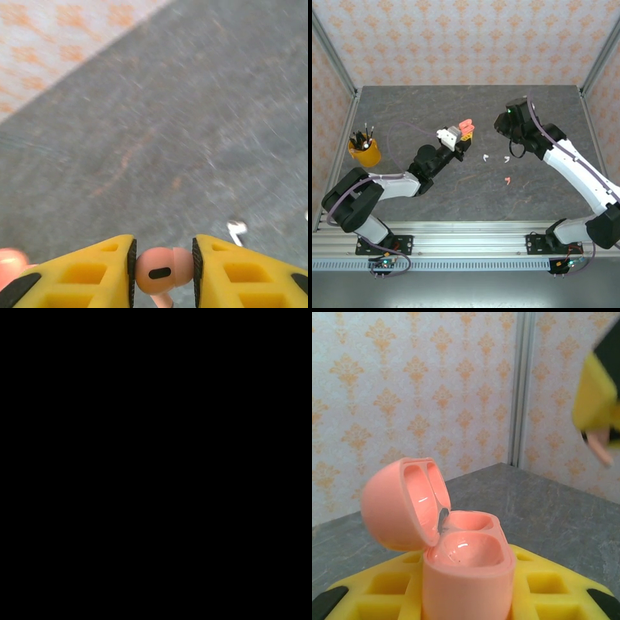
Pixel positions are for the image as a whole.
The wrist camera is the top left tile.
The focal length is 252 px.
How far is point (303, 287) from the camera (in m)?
0.057
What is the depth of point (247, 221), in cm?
31.5
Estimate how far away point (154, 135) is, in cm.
42.3
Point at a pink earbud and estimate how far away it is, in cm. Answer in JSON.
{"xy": [159, 272], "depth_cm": 8.7}
